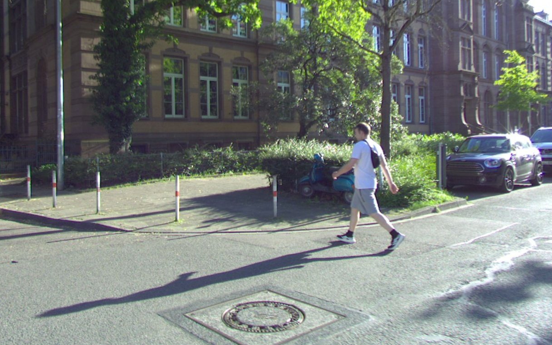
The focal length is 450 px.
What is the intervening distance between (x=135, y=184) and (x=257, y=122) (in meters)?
13.3

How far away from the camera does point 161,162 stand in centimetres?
1442

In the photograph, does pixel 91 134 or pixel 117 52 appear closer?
pixel 117 52

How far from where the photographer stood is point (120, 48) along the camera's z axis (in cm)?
1558

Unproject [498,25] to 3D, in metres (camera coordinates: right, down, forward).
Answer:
(23.60, -15.40, 49.98)

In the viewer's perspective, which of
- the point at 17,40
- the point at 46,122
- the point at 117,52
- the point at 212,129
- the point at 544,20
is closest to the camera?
the point at 117,52

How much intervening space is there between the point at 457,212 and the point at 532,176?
24.0 feet

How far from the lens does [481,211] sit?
356 inches

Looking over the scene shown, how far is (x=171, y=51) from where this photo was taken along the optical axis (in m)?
21.8

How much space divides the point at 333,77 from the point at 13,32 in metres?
20.2

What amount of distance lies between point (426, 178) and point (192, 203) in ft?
17.4

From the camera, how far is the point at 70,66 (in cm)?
1905

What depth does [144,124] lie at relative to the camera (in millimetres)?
20906

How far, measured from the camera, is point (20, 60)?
2507 cm

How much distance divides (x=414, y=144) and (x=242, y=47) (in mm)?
12498

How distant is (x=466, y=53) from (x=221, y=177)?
33787 mm

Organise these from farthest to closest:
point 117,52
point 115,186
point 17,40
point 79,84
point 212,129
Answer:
point 17,40
point 212,129
point 79,84
point 117,52
point 115,186

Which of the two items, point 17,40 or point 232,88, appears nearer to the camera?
point 232,88

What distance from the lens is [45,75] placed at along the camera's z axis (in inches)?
820

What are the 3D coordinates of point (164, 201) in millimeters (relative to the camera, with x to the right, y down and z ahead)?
(-2574, 658, 10366)

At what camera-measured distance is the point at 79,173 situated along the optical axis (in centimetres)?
1293

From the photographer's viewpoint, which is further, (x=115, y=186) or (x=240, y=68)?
(x=240, y=68)

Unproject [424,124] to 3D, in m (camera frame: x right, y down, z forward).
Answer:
(12.42, -4.06, 39.57)
